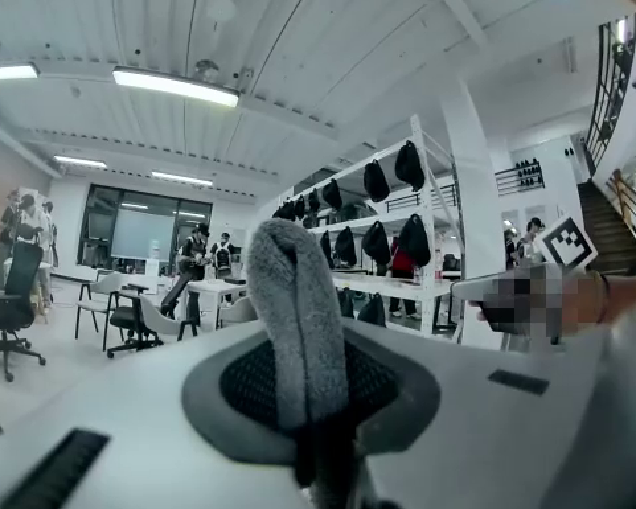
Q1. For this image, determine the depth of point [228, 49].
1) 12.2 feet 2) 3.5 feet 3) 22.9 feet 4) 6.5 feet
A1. 2)

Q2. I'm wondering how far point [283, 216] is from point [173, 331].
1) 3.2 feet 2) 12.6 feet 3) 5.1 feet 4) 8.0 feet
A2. 3)

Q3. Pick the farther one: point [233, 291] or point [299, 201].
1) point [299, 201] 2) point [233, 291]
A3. 2)

